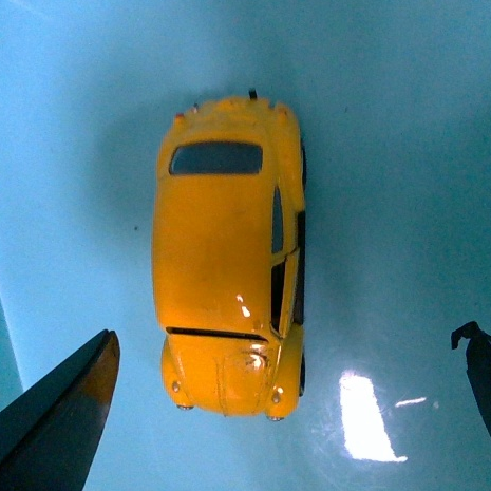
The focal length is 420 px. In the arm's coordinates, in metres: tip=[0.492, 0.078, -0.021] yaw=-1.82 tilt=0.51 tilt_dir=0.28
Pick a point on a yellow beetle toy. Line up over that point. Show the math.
Yellow beetle toy: pixel (227, 255)
Going straight down, the gripper lands at: (293, 315)
Error right in the picture ≈ -0.017 m
Error up in the picture ≈ 0.017 m
Picture right, in the arm's axes = (cos(yaw), sin(yaw)) = (cos(-1.82), sin(-1.82)) = (-0.247, -0.969)
Picture up, in the arm's axes = (-sin(yaw), cos(yaw)) = (0.969, -0.247)
Move = error right * picture right + error up * picture up = -0.017 * (-0.247, -0.969) + 0.017 * (0.969, -0.247) = (0.021, 0.012) m
Target = tip + move = (0.492, 0.078) + (0.021, 0.012) = (0.513, 0.090) m
Length of the move = sqrt(0.021^2 + 0.012^2) = 0.024 m
Already lined up (within 0.02 m)? 0.024 >= 0.02, so no
